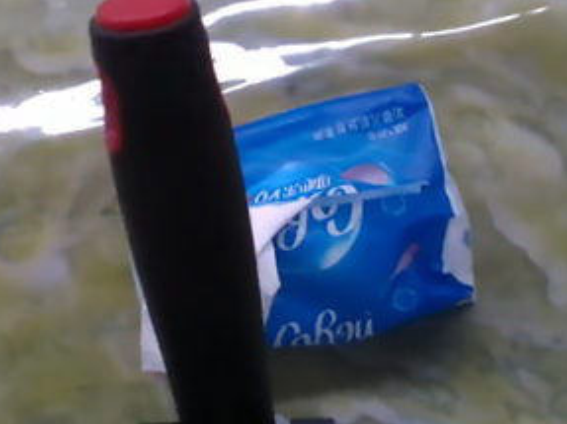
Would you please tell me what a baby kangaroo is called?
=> A joey
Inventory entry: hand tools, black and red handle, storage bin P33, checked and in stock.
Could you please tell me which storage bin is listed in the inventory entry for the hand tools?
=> The hand tools are listed in storage bin P33.
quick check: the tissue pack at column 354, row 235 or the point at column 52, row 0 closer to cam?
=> The tissue pack at column 354, row 235
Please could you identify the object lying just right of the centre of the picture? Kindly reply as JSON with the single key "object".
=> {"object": "blue and white soft packet"}
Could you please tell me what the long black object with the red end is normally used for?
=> Gripping, as a handle
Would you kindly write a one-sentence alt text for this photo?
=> A black handle with a red end stands in front of a crumpled blue and white packet on a glossy, marbled surface.
